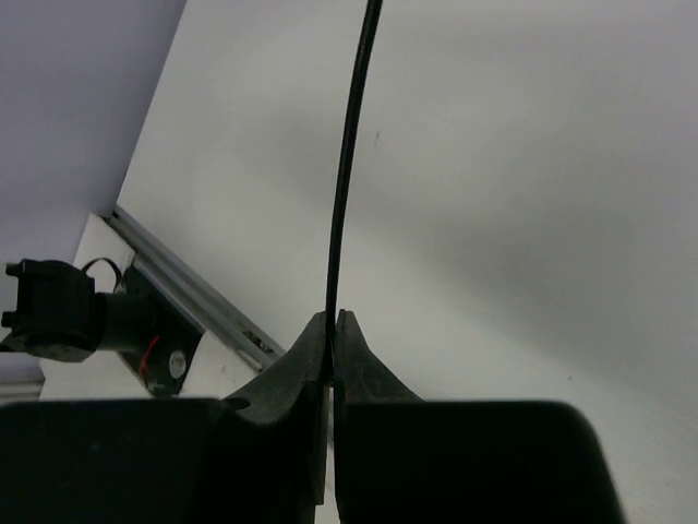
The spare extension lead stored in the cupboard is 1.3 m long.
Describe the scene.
A dark two-fingered gripper points over a plain white surface, with a thin black cable between its fingertips. On the left, a metal rail runs along the edge of the surface, next to a black mechanical device with a bit of red wire. A plain greyish-purple area fills the upper left.
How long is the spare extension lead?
1.3 m
What's the distance from my viewpoint to the metal rail at 185,295?
46.4 centimetres.
Is the camera closer to the point at 620,203 than to the point at 209,81?
Yes.
please estimate depth for the point at 521,391
23.3 centimetres.
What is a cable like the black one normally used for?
Carrying power or signals
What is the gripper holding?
A thin black cable
